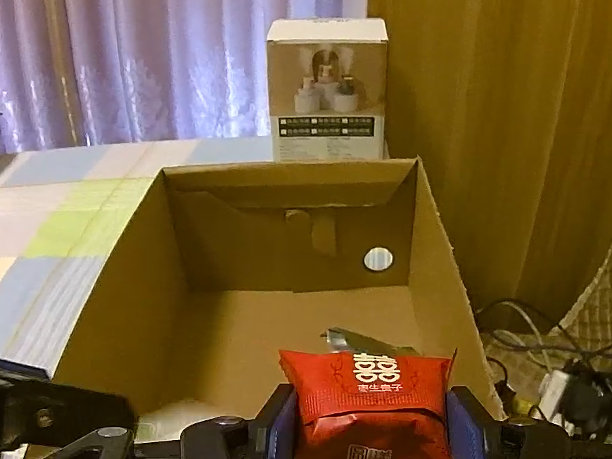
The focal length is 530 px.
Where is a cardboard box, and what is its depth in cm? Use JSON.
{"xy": [326, 66], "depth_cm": 53.9}
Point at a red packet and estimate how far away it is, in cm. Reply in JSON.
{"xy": [368, 409], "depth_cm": 13.5}
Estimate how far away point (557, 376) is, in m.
0.719
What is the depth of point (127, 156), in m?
0.700
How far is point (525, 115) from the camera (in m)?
0.759
